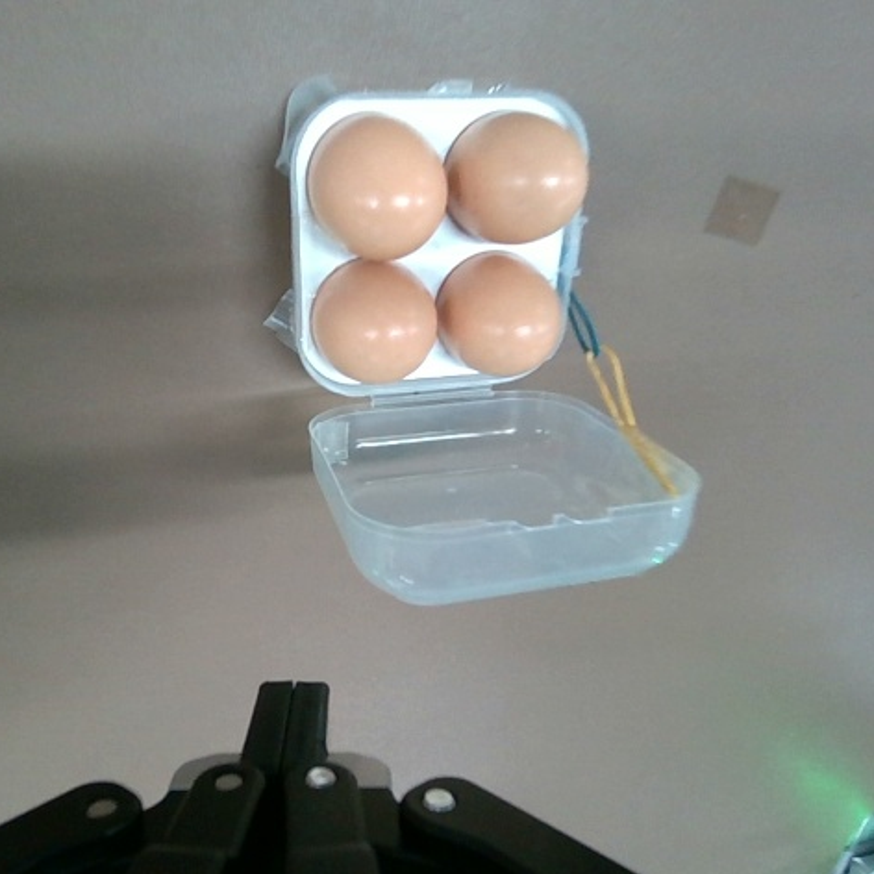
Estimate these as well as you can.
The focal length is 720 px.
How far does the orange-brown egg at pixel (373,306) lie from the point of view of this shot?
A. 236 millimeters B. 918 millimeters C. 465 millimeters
A
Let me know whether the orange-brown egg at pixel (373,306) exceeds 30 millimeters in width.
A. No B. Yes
B
